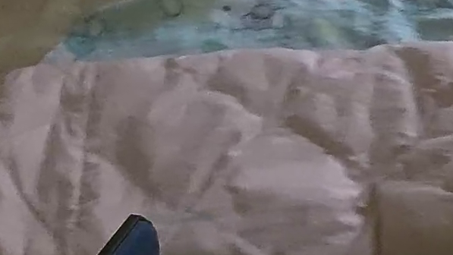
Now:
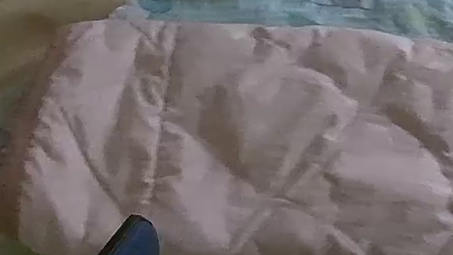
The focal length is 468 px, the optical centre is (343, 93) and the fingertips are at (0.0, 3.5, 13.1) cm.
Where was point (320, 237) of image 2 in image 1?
[224, 245]
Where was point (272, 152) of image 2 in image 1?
[181, 171]
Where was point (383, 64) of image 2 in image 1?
[286, 79]
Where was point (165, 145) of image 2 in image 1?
[86, 174]
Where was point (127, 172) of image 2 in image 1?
[56, 201]
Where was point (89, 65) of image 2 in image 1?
[19, 109]
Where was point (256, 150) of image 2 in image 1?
[166, 171]
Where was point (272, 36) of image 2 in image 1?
[180, 64]
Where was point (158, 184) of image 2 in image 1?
[82, 209]
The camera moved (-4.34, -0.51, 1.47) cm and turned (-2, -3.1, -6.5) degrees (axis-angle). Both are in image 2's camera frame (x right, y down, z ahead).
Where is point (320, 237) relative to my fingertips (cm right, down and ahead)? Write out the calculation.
In image 1: (224, 245)
Lens distortion: too large to triangulate
Depth ~ 20.8 cm
Right of the camera ~ -1.1 cm
Down from the camera ~ 6.6 cm
Offset = (right, down, depth) - fingertips = (-1.1, 6.6, 20.8) - (0.0, 3.5, 13.1) = (-1.1, 3.1, 7.7) cm
Between the fingers? no
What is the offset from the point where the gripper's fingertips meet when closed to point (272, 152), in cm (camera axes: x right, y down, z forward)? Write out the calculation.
In image 1: (181, 171)
Lens distortion: too large to triangulate
Depth ~ 23.5 cm
Right of the camera = (x - centre x) * depth / focal length = (272 - 343) * 23.5 / 468 = -3.6 cm
Down from the camera = (y - centre y) * depth / focal length = (152 - 93) * 23.5 / 468 = 3.0 cm
Offset = (right, down, depth) - fingertips = (-3.6, 3.0, 23.5) - (0.0, 3.5, 13.1) = (-3.6, -0.5, 10.4) cm
Between the fingers? no
